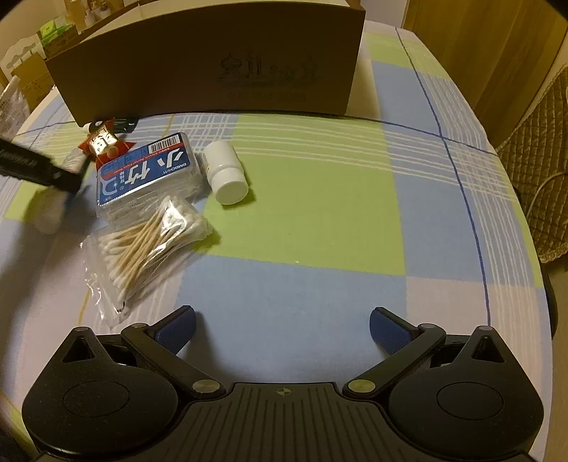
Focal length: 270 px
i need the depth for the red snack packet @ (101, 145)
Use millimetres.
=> It's 198 mm away.
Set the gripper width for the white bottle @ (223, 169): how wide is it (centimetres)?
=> Maybe 2.6 cm.
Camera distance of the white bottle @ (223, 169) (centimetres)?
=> The camera is 17.7 cm from the white bottle @ (223, 169).
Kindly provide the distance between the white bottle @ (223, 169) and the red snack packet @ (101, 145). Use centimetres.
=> 14.2 cm or so.
